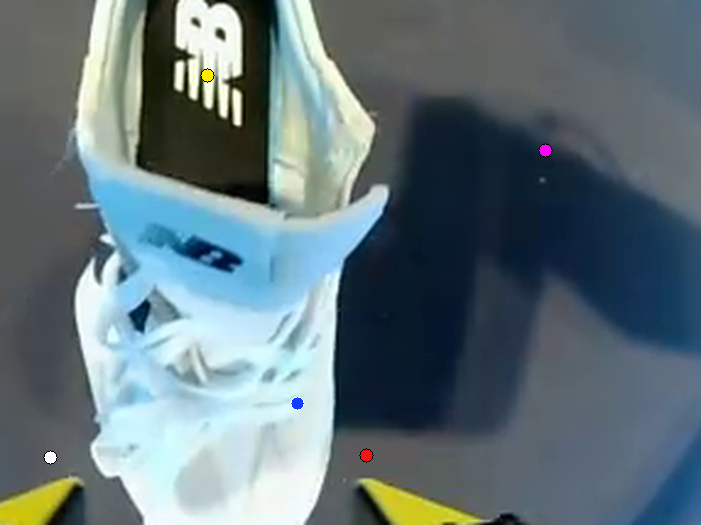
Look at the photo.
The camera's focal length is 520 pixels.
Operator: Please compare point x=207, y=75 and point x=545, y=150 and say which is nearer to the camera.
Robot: point x=207, y=75
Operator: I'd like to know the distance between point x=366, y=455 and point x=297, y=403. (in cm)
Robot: 10.9cm
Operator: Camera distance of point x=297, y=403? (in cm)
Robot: 17.4cm
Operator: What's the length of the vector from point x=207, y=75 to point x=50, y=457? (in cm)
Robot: 19.7cm
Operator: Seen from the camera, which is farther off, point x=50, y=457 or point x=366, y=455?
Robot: point x=366, y=455
